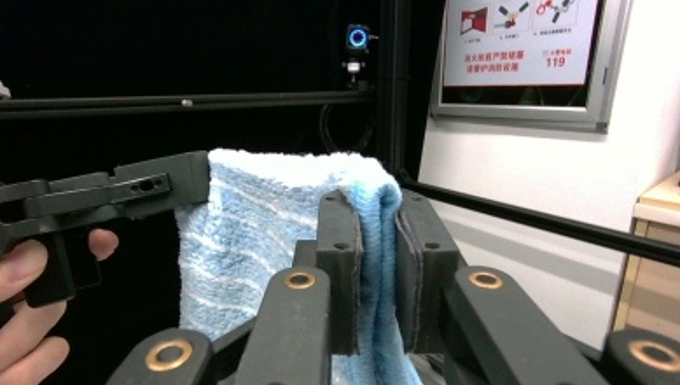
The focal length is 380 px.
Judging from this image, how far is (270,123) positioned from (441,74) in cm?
69.5

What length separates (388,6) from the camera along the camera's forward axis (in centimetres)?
123.3

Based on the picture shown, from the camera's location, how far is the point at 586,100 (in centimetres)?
113.1

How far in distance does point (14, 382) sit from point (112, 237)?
2.69 inches

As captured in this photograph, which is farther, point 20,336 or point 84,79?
point 84,79

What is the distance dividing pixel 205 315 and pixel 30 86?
3.076 ft

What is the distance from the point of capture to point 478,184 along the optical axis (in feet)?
4.744

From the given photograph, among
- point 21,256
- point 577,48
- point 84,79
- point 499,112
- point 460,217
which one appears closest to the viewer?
point 21,256

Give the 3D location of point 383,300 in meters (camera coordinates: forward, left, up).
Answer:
(0.097, -0.011, -0.027)

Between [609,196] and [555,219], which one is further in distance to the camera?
[609,196]

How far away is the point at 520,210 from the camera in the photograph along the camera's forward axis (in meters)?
1.057

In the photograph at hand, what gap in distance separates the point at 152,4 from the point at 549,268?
56.99 inches

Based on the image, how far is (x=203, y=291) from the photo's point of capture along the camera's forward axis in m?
0.179

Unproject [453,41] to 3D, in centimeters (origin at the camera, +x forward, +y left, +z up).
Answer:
(140.5, -42.0, 55.9)

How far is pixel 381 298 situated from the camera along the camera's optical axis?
0.317 ft

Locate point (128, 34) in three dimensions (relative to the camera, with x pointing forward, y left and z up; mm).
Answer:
(914, 512, 383)

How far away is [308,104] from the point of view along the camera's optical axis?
120.6 cm

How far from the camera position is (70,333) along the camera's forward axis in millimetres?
1072

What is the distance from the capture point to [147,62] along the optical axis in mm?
955

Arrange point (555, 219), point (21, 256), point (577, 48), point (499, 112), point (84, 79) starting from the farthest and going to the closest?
point (499, 112), point (577, 48), point (555, 219), point (84, 79), point (21, 256)

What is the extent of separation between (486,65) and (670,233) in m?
0.743

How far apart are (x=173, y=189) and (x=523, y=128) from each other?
4.375 ft
